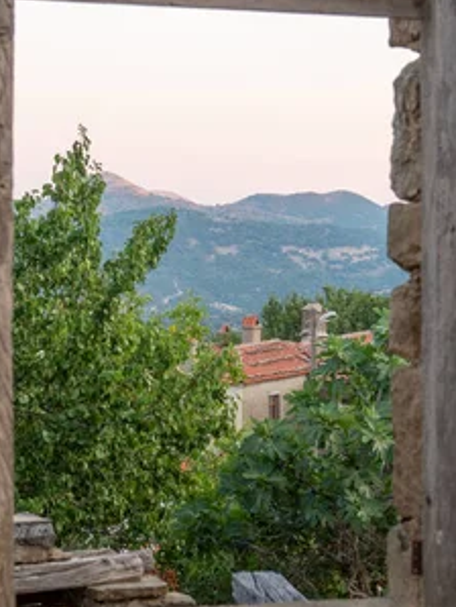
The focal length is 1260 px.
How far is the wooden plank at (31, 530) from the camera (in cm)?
400.0
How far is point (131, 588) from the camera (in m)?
3.66
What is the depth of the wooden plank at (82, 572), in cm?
373.4
